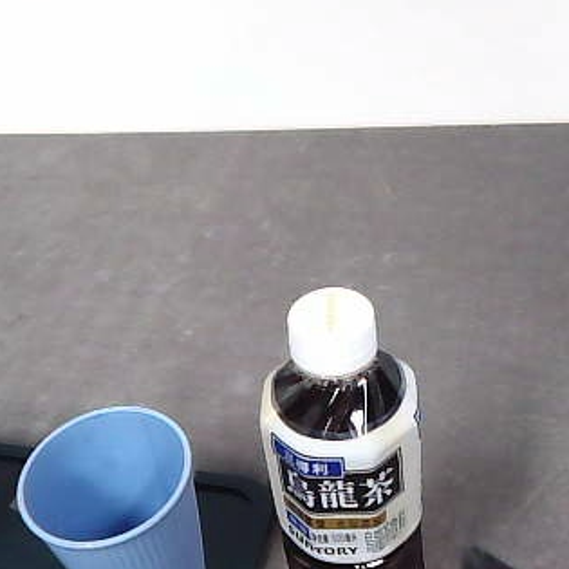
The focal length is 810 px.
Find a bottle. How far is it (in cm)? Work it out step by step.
Location: (342, 403)
Endpoints: (272, 483), (420, 476)
Span in the image = sqrt((420 - 272)^2 + (483 - 476)^2) = 148 px
Physical span: about 5.6 cm
Depth = focal length * physical span / span in the image = 810 * 5.6 / 148 = 30.6 cm
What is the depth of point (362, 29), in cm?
68.8
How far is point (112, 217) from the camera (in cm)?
71.3
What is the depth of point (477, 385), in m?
0.513
